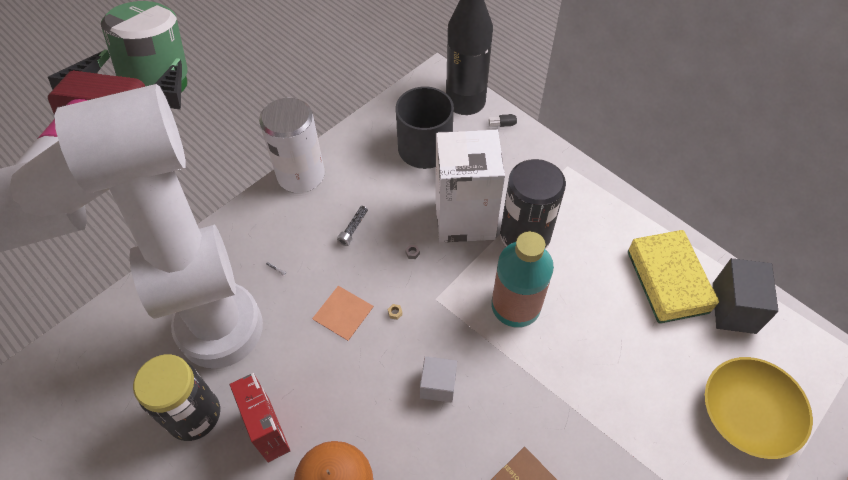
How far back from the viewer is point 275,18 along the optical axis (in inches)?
82.78

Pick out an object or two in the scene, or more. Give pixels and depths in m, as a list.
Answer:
- box (259, 418): 0.676 m

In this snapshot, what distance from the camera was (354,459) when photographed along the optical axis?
0.67 metres

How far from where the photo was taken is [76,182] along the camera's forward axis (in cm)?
59.2

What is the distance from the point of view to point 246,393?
0.69 metres

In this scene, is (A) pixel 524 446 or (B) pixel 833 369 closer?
(A) pixel 524 446

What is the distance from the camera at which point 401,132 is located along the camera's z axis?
905 millimetres

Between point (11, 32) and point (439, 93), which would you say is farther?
point (11, 32)

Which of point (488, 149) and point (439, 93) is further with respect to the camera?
point (439, 93)

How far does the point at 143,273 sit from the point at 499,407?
0.40 metres

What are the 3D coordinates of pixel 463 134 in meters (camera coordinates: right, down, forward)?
(0.046, -0.124, 0.798)

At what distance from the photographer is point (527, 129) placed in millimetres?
982

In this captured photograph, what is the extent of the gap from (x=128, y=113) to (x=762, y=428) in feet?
2.34

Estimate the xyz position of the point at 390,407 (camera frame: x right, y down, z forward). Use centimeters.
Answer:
(-3.8, 18.9, 76.5)

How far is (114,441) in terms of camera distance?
0.75 m

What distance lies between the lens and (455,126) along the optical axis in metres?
0.99

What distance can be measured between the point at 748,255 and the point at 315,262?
3.033 feet

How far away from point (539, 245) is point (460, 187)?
0.408ft
